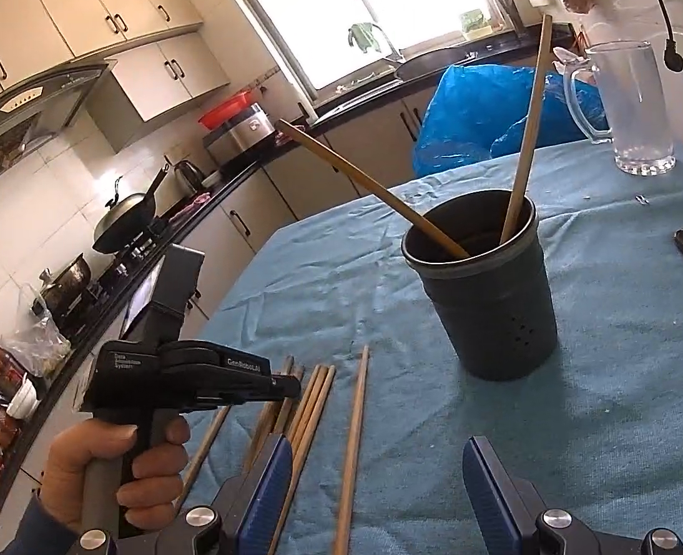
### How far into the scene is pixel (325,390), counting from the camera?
31 cm

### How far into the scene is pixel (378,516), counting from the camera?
19 cm

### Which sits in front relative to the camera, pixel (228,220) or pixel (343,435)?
Pixel (343,435)

